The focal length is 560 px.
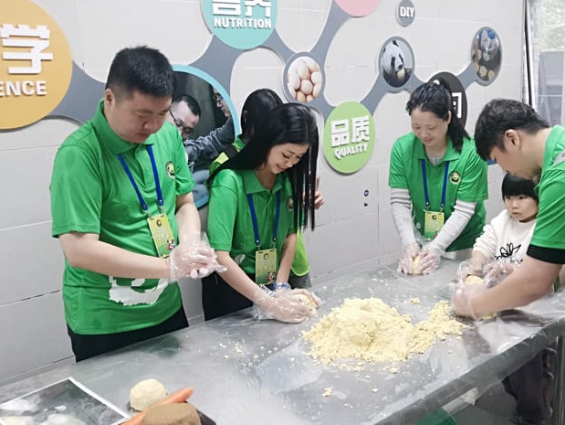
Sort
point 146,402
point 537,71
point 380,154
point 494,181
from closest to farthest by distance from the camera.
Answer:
point 146,402, point 380,154, point 494,181, point 537,71

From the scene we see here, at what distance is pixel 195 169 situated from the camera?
2.61 metres

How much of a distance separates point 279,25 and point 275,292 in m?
1.47

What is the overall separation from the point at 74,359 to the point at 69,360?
1.9 inches

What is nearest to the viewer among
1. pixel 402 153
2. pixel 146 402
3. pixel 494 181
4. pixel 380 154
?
pixel 146 402

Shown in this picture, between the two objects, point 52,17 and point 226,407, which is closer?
point 226,407

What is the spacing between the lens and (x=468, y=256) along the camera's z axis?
2.67 m

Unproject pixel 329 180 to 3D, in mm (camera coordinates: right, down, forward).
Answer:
(262, -180, 3120)

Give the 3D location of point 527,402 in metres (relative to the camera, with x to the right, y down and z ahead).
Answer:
(0.91, 0.70, 2.06)

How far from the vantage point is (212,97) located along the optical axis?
2.56 m

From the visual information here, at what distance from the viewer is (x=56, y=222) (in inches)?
62.3

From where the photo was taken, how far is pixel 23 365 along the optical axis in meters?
2.28

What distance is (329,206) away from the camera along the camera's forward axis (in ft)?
10.3

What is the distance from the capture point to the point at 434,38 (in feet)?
11.4

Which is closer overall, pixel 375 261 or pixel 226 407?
pixel 226 407

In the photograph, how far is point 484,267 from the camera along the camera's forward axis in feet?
7.02

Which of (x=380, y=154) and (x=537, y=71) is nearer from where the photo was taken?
(x=380, y=154)

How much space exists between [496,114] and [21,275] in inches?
71.2

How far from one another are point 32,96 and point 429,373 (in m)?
1.68

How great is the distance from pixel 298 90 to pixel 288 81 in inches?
3.1

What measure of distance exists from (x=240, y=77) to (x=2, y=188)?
113 centimetres

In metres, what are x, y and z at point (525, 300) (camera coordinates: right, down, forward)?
(0.69, 0.25, 1.57)

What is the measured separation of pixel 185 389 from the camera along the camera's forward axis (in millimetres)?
1387
